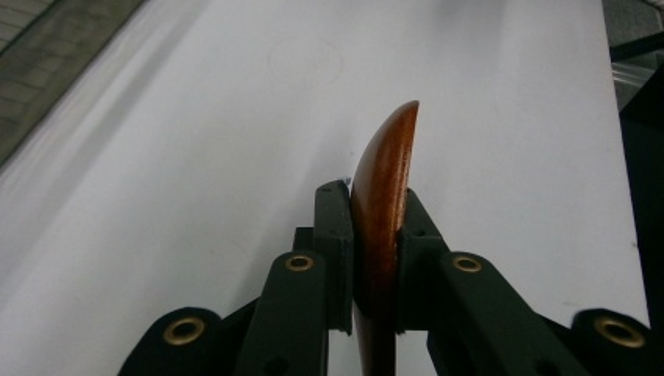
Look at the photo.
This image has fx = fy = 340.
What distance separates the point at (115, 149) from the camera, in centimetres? About 15.3 cm from the camera.
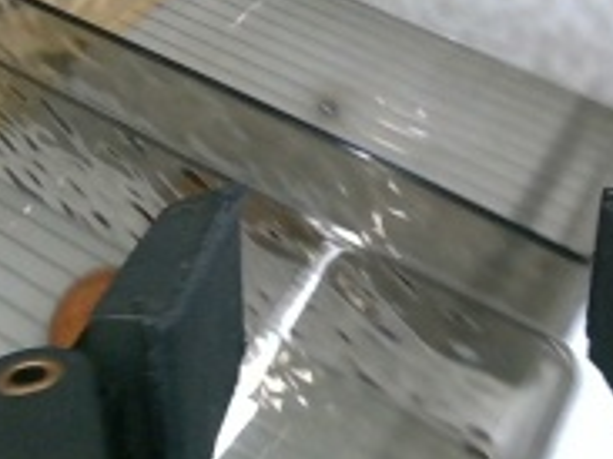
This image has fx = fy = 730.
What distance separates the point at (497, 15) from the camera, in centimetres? About 32.1 cm from the camera.
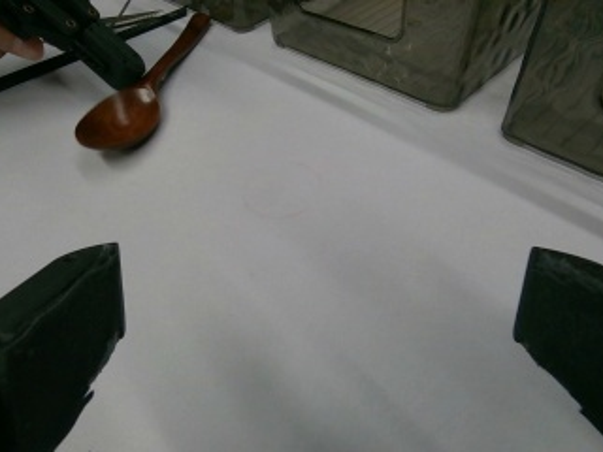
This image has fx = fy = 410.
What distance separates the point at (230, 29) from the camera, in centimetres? About 32.0 cm from the camera.
